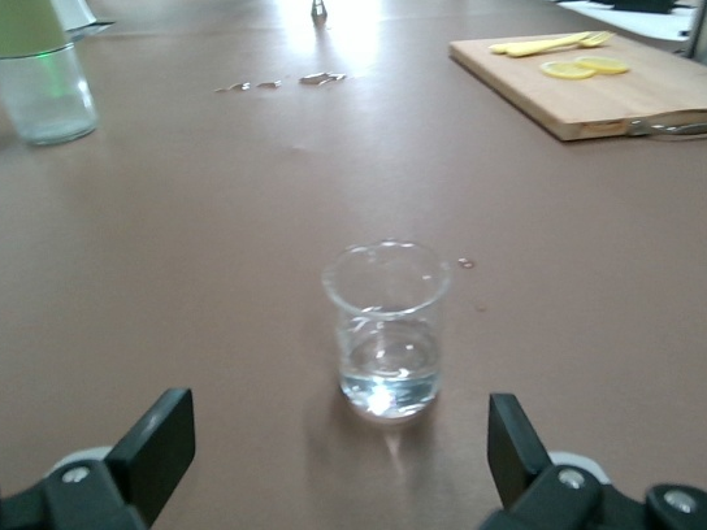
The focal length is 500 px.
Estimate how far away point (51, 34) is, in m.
0.456
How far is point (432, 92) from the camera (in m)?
0.570
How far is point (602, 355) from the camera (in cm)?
23.4
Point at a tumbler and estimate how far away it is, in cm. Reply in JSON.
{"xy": [386, 330], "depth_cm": 20.3}
